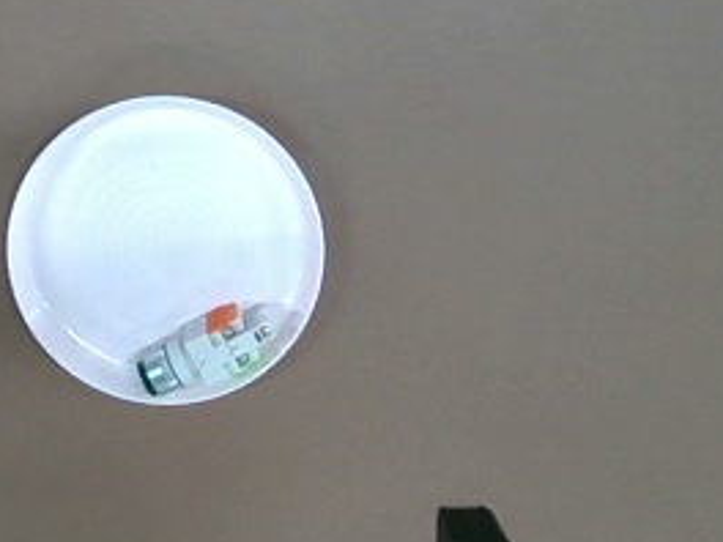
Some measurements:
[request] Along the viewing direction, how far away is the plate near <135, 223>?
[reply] Approximately 24 in
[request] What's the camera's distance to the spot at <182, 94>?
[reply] Approximately 24 in
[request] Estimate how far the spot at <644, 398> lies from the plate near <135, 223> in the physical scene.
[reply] Approximately 13 in
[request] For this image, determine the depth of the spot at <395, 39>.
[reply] Approximately 24 in
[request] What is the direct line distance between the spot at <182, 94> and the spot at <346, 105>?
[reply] Approximately 4 in
